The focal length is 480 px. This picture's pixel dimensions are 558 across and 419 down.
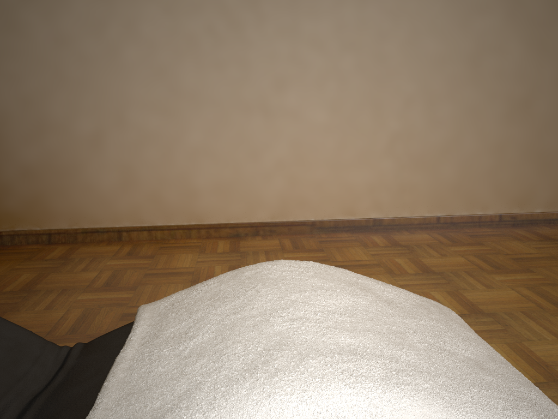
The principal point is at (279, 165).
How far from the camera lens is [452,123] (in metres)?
3.41

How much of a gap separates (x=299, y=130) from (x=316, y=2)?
866mm

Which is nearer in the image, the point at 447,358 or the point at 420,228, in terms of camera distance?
the point at 447,358

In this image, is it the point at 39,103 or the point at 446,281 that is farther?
the point at 39,103

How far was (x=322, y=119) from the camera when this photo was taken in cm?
333

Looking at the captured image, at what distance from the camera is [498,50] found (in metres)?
3.38

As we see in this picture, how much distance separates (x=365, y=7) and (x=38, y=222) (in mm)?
2639

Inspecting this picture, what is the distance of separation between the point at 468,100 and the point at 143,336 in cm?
303

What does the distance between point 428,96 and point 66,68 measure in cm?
245

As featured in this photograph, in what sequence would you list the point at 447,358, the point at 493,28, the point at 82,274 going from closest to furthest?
the point at 447,358, the point at 82,274, the point at 493,28

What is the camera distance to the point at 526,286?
236 cm

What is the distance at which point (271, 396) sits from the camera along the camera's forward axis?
25.2 inches

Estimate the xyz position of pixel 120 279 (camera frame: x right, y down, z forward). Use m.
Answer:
(-0.84, 0.60, 2.54)

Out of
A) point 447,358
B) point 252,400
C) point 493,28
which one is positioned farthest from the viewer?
point 493,28

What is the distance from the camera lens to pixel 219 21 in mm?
3190

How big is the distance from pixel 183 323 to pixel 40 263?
225 cm

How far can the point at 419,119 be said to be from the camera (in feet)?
11.1

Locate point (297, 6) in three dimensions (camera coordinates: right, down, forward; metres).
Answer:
(0.12, -1.07, 3.22)

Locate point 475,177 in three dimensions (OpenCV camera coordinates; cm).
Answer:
(142, 8, 348)

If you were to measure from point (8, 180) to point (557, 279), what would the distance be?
332 centimetres

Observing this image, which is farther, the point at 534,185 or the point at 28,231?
the point at 534,185

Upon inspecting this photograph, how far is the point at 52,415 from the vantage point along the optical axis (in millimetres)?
848

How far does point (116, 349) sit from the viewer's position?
40.2 inches
